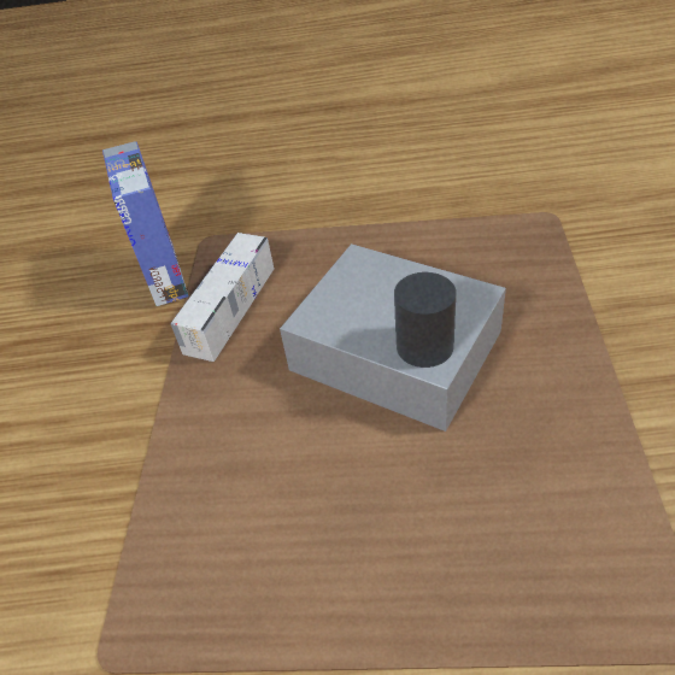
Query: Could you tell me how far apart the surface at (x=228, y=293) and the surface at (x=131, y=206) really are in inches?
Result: 3.0
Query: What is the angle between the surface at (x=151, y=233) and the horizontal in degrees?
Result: 90
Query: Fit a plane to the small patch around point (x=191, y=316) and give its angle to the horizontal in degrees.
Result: 0
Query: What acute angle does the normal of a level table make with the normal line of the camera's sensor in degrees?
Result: 44
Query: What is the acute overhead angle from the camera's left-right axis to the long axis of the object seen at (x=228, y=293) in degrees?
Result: 69
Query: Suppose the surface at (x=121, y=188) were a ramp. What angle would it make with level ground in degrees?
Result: 1
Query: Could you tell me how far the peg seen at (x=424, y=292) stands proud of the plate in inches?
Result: 1.5
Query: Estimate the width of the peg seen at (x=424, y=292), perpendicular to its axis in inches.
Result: 1.2
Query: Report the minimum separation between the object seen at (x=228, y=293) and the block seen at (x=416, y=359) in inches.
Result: 1.9
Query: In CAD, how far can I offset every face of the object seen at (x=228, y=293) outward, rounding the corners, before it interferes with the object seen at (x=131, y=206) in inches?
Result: 0.9
